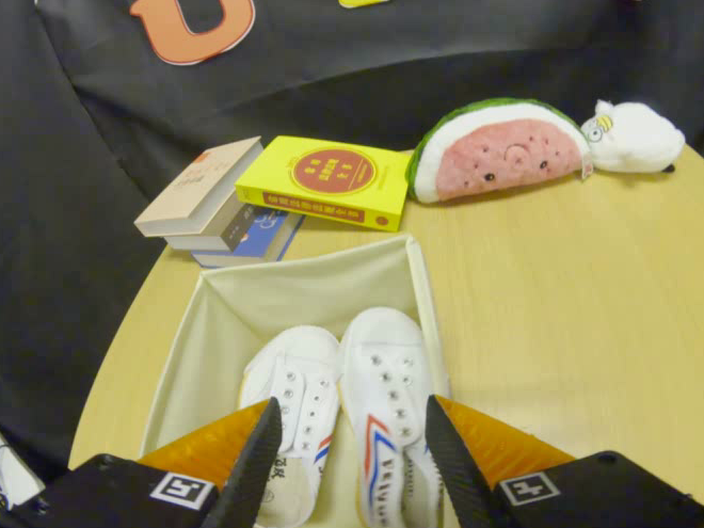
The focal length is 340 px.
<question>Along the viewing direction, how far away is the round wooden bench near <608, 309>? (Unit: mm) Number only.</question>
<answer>308</answer>
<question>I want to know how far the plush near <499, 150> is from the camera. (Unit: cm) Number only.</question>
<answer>43.4</answer>
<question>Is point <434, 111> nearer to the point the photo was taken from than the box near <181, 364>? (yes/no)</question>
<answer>No.</answer>
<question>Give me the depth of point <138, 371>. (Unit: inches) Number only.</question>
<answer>16.6</answer>
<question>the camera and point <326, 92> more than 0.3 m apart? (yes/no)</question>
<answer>Yes.</answer>
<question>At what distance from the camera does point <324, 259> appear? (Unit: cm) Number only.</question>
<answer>25.8</answer>
